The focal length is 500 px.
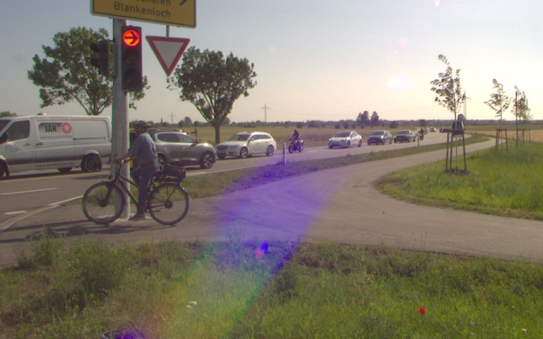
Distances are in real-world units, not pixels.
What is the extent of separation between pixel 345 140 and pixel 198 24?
110ft

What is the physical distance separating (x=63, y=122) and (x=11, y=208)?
10429 millimetres

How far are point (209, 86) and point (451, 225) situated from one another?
4289cm

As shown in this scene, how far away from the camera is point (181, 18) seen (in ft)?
32.5

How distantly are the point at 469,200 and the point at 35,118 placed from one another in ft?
52.2

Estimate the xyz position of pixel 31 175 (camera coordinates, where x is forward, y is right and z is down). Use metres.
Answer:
(20.29, -9.04, 0.16)

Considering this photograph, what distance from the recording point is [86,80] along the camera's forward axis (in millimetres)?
37497

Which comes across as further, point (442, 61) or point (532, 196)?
point (442, 61)

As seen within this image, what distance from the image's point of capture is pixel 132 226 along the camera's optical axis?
902cm

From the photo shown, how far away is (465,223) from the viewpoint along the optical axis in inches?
381

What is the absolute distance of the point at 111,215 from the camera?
9359 millimetres

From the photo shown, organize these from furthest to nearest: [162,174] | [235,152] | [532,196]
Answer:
[235,152] → [532,196] → [162,174]

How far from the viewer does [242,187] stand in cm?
1587

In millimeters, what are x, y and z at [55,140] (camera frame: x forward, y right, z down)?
(20318, -8224, -1116)

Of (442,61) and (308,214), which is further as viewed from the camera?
(442,61)

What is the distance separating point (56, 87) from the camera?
125ft

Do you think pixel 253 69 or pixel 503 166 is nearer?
pixel 503 166

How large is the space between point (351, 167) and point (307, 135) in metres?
46.2

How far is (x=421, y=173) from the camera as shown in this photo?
63.2ft

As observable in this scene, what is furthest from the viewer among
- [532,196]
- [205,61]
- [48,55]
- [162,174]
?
[205,61]

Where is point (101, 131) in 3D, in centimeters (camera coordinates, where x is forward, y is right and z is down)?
(2193, -706, -156)

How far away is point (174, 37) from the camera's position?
9.88m

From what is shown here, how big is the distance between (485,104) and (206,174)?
70.9ft
